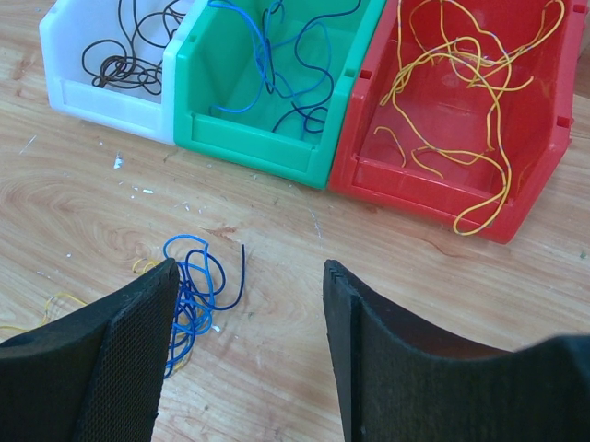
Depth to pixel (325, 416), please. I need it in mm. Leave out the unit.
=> 249
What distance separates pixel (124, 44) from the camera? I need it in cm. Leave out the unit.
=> 36.4
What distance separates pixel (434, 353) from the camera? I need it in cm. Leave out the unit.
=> 6.7
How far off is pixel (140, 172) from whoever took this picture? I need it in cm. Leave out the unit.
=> 32.3
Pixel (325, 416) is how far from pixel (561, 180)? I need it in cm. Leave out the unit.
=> 23.7
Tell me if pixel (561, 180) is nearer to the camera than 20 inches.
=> yes
